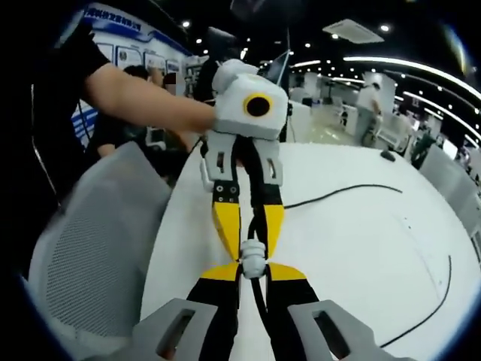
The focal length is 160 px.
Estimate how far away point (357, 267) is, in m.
0.21
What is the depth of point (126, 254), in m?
0.19
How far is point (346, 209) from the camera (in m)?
0.33
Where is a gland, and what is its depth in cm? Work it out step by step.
Pixel: (253, 259)
Edge pixels: (239, 260), (265, 257)
Apparent span = √((265 - 239)² + (260 - 257)²) = 26 px
Real span ≈ 1.9 cm
Distance from the camera = focal length × real span / apparent span = 160 × 1.9 / 26 = 11.7 cm
